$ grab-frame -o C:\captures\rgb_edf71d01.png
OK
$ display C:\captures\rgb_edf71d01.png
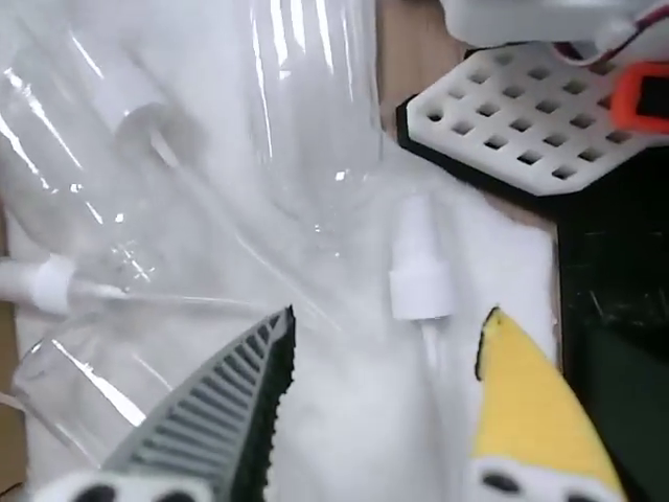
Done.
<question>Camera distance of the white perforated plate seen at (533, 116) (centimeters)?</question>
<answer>13.6</answer>
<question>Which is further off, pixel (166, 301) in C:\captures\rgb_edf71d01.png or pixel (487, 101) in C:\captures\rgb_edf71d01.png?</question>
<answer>pixel (166, 301) in C:\captures\rgb_edf71d01.png</answer>
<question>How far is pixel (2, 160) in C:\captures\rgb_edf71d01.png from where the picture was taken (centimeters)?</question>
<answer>19.2</answer>
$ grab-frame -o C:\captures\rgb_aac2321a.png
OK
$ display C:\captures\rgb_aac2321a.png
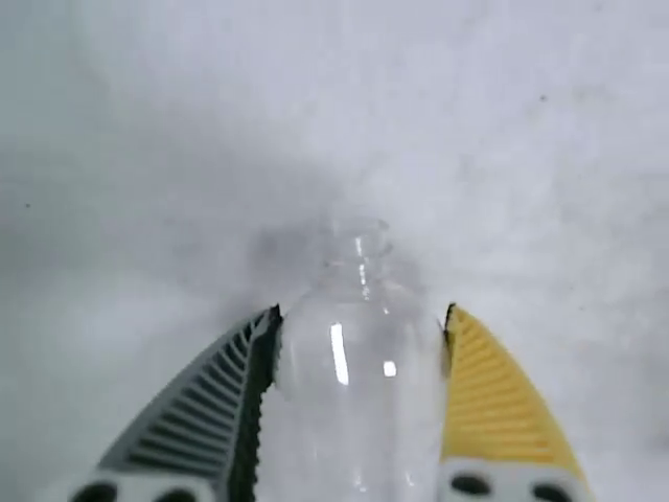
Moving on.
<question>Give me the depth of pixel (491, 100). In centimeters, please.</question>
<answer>11.9</answer>
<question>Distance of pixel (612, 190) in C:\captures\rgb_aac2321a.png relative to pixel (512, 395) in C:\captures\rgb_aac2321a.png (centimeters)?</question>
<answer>6.5</answer>
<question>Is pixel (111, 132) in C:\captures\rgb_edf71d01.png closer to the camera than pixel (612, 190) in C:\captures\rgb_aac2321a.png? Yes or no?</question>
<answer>no</answer>
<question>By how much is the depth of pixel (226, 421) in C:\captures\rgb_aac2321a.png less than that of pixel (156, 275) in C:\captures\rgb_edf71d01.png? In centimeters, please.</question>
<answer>9.1</answer>
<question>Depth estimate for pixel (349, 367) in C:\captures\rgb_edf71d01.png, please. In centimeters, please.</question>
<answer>17.0</answer>
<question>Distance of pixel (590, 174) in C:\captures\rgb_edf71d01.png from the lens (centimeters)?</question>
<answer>13.5</answer>
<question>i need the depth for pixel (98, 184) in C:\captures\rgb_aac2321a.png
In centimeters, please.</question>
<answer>12.5</answer>
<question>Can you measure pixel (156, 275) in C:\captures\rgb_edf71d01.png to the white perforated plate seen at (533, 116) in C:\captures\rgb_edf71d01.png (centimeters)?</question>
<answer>14.2</answer>
